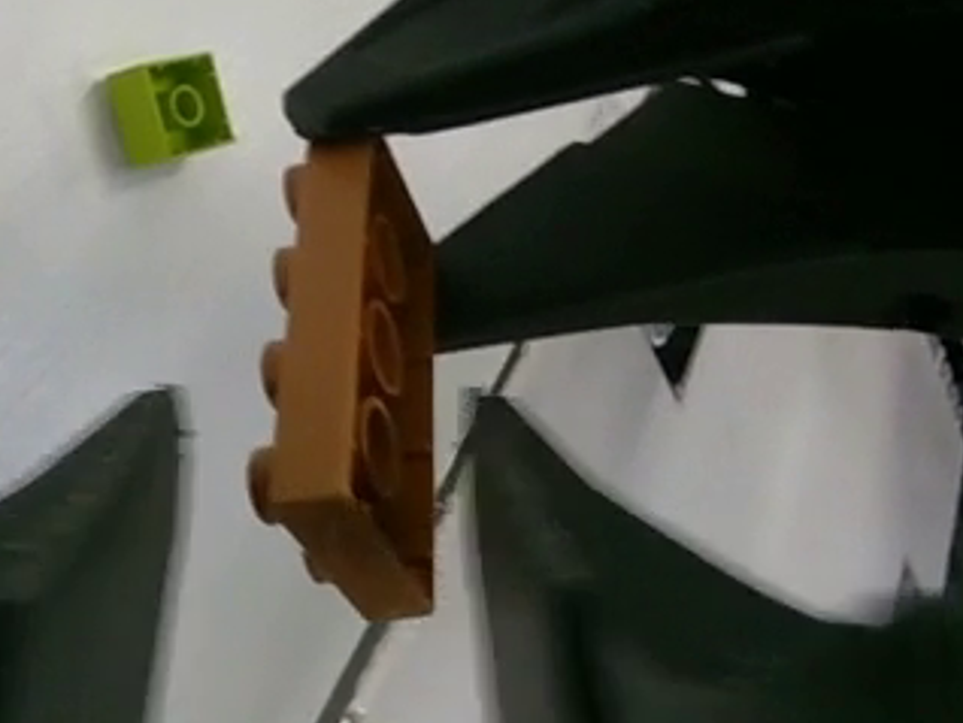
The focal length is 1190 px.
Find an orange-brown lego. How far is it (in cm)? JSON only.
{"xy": [343, 476], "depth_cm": 13.0}
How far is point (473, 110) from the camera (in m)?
0.16
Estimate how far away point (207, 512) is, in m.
0.40
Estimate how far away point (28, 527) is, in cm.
9.8
